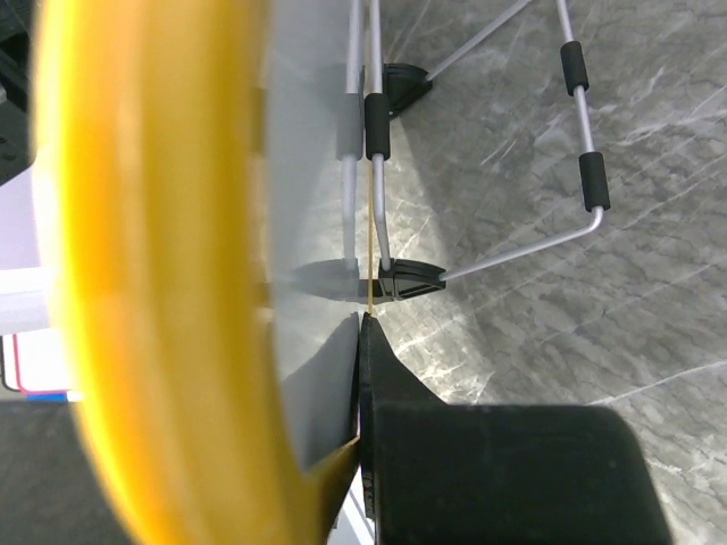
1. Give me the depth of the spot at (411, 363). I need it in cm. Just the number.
35.5
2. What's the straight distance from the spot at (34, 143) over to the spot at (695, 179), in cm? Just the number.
38.0
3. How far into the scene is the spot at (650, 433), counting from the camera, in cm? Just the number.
21.8
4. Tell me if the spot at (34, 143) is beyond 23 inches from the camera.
no
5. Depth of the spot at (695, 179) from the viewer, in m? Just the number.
0.198
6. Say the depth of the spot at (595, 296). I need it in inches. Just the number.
9.3
